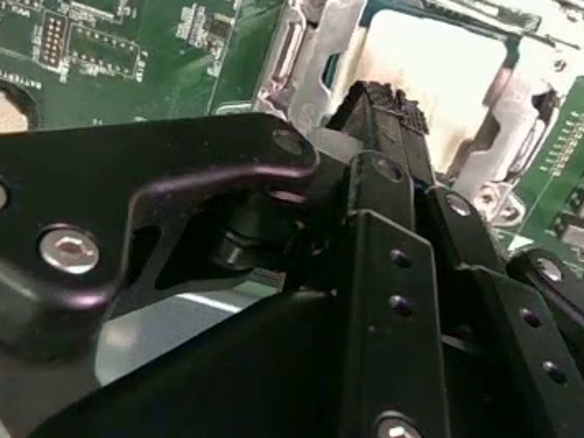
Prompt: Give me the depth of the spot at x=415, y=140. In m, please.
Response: It's 0.150 meters away.

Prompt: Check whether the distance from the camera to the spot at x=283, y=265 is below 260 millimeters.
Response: Yep

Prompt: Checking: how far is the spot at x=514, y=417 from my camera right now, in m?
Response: It's about 0.080 meters away.

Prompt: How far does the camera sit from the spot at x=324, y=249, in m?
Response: Roughly 0.105 meters from the viewpoint.

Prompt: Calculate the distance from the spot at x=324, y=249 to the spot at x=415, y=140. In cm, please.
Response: About 5.6 centimeters apart.

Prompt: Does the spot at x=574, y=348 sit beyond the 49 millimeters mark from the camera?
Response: Yep

